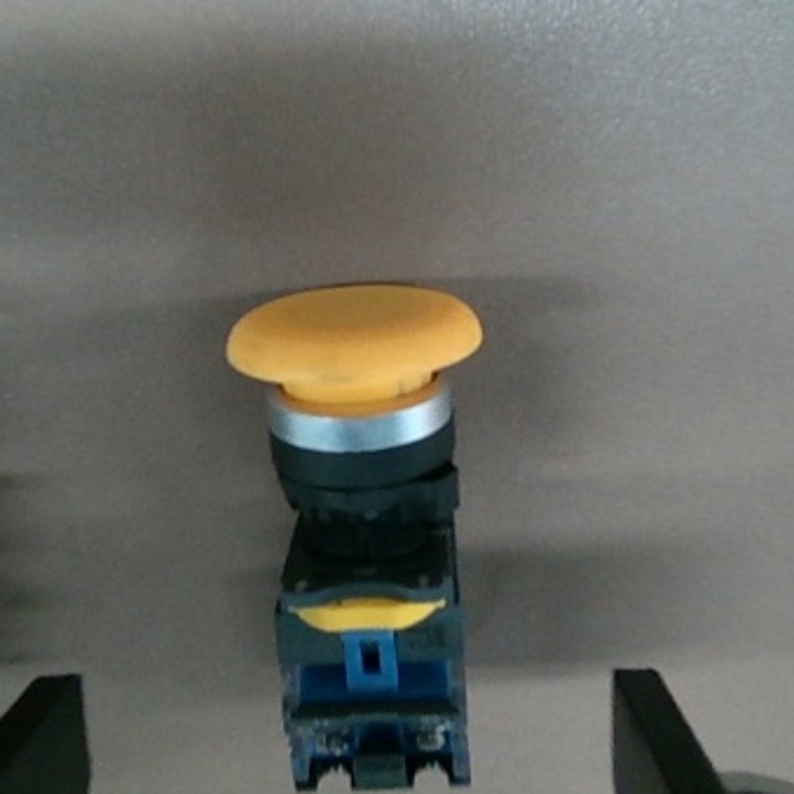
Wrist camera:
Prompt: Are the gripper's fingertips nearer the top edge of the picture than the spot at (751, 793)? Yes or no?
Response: yes

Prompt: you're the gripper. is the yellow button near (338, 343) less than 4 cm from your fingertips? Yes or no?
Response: no

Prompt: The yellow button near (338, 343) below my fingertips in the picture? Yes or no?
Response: no

